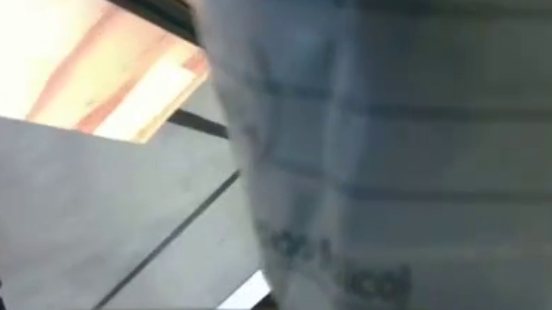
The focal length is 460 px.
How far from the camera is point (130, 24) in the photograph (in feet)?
1.021

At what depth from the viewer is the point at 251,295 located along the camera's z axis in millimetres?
3468

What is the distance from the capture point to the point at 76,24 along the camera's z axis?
0.293m

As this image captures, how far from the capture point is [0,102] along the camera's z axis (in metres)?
0.314

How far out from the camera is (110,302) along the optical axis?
246.2 centimetres

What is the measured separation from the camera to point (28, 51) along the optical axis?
29.4 cm

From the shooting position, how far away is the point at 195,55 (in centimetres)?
36.5

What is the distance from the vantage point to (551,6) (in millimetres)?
39

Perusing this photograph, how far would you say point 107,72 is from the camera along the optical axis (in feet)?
1.112
